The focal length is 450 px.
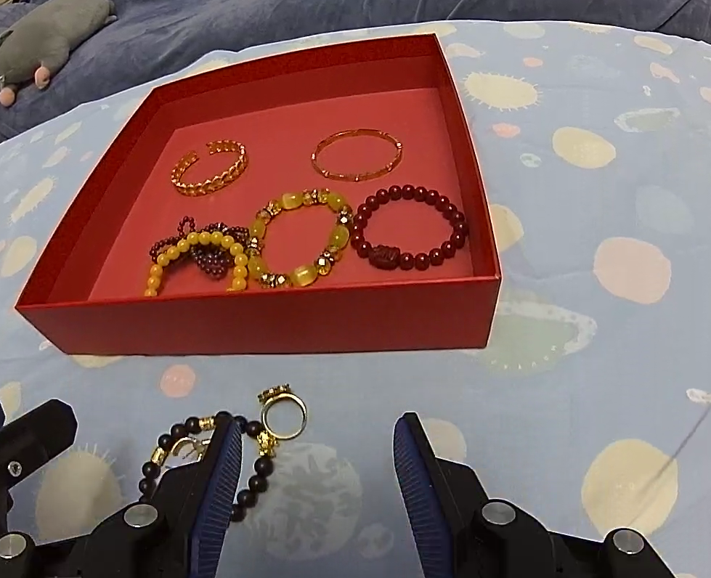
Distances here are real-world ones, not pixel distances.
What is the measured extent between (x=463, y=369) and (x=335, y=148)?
186 millimetres

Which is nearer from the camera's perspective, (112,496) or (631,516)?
(631,516)

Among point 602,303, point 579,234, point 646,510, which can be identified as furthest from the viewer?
point 579,234

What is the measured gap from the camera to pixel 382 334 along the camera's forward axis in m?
0.190

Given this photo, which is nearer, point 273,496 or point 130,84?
point 273,496

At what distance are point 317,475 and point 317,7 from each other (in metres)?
0.876

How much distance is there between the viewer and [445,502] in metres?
0.082

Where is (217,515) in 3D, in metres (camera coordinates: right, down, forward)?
(-0.029, 0.049, 0.086)

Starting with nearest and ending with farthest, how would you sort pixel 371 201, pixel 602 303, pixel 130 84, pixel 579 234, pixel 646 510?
1. pixel 646 510
2. pixel 602 303
3. pixel 579 234
4. pixel 371 201
5. pixel 130 84

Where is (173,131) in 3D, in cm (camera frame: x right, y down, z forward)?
(-16.3, -14.7, 37.0)

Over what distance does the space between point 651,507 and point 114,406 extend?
0.259 meters

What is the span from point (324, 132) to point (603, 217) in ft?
0.664

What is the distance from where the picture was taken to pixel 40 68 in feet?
2.680

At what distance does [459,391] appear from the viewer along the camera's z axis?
0.186 metres

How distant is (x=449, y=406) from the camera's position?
0.182 metres

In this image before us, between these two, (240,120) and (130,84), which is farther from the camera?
(130,84)

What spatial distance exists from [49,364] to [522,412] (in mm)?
268

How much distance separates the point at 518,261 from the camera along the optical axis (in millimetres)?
222

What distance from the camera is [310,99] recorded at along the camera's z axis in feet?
1.153

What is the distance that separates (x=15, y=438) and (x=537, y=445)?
0.630 feet

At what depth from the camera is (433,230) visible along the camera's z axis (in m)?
0.242

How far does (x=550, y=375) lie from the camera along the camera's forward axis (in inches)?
7.17

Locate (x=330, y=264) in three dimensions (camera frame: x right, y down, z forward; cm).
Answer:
(-1.3, -1.3, 23.5)
